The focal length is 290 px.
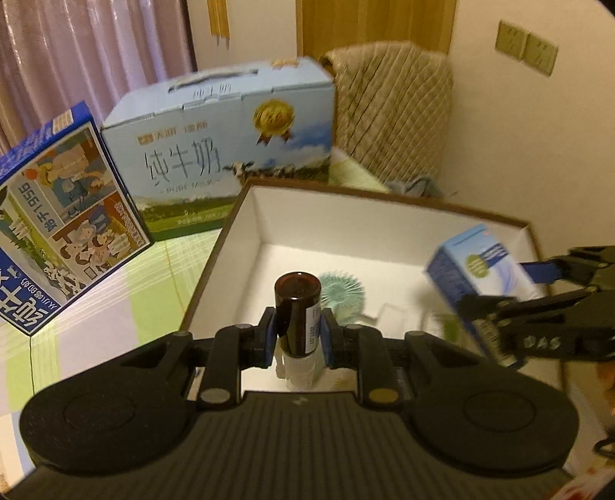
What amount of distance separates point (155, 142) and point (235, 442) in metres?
0.325

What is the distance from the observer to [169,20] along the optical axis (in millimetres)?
776

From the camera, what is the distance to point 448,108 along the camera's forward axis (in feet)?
2.160

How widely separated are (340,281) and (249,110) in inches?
8.54

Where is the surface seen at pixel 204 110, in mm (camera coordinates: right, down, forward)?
(-105, -147, 273)

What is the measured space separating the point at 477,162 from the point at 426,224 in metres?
0.652

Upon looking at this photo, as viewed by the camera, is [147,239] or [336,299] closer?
[336,299]

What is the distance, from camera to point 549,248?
0.634m

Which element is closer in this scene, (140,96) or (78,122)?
(78,122)

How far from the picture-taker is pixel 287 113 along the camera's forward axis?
301 mm

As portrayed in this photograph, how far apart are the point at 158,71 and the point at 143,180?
0.964 m

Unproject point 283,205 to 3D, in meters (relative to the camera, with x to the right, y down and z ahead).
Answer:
(-0.021, -0.048, 0.333)

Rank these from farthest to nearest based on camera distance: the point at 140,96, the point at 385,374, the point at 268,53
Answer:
the point at 268,53, the point at 140,96, the point at 385,374

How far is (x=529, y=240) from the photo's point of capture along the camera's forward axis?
0.261 meters

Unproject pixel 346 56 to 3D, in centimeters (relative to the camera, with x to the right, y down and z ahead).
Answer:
(8.2, -34.9, 43.9)

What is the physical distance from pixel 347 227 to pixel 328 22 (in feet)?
1.291

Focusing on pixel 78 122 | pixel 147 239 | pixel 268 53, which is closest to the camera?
pixel 78 122

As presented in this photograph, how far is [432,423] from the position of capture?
49 mm

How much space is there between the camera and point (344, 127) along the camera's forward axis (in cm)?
53.3

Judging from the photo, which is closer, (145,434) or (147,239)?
(145,434)

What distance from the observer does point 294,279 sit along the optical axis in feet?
0.431

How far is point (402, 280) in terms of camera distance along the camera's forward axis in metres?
0.360

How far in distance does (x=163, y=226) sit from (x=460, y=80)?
858 mm
